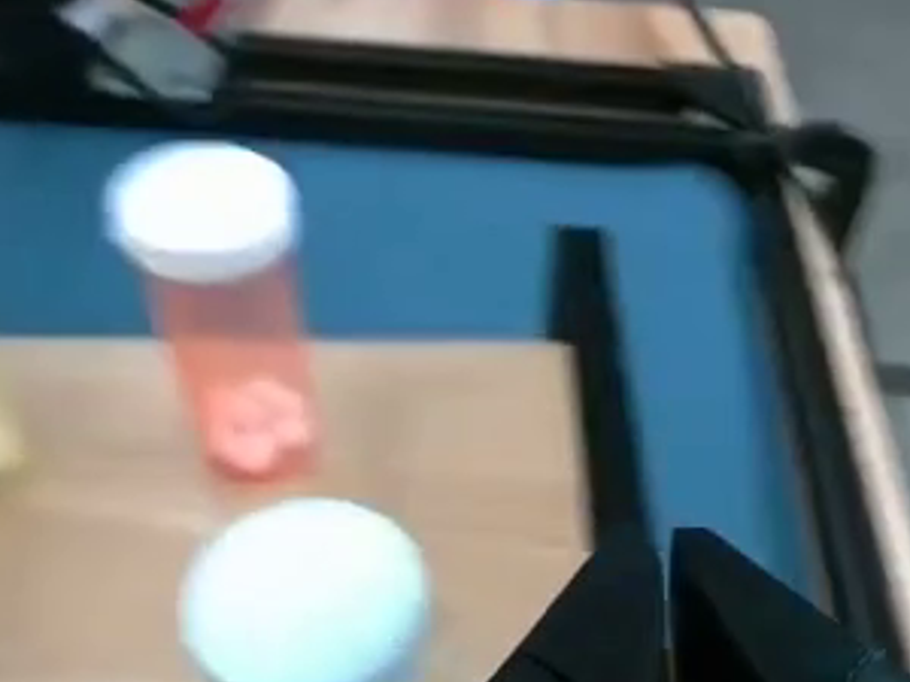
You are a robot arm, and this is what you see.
Operator: Is the width of the white cap at <201, 201> shorter than 3 in? Answer yes or no.
Robot: yes
Operator: Move the white cap at <201, 201>, not the camera: which way, horizontally, gets it centred in the image?
Robot: right
